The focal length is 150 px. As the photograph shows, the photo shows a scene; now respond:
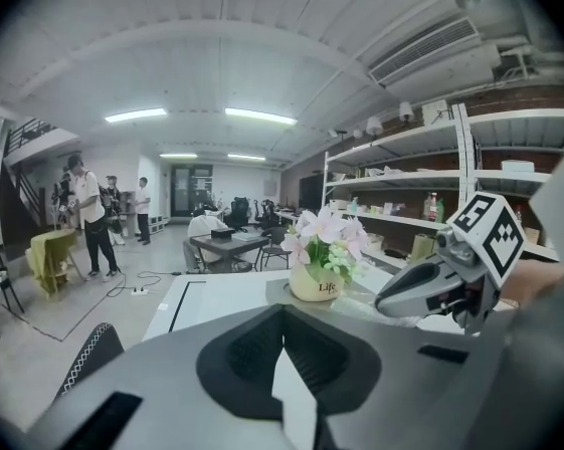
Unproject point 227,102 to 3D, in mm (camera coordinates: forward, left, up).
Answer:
(2290, 973, 2256)

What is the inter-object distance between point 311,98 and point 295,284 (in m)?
2.998

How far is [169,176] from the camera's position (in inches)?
187.61

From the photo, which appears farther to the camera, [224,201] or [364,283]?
[224,201]

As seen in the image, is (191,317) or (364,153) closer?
(191,317)

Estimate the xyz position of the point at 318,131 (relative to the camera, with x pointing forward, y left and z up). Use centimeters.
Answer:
(334.9, -88.1, 228.8)

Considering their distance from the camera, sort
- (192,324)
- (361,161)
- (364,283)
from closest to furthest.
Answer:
(192,324) < (364,283) < (361,161)

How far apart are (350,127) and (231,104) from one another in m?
2.336

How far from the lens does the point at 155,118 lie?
2.299 metres

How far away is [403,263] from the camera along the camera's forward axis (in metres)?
1.199

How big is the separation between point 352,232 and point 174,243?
3.992m

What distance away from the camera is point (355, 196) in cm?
258.5

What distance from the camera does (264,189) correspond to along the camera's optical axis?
537.9 centimetres

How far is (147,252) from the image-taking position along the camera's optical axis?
7.928ft

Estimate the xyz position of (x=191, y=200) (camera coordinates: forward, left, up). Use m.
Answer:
(5.000, 3.269, 0.923)

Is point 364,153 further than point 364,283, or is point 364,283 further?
point 364,153

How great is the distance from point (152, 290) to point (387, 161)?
140.94 inches

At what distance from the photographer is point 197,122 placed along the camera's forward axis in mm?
2823

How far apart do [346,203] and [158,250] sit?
3659 mm

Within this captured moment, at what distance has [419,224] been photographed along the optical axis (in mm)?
1066

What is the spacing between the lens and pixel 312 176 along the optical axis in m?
3.177

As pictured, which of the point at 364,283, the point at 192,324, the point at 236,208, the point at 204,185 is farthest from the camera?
the point at 204,185

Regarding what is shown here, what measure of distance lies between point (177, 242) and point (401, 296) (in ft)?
13.594
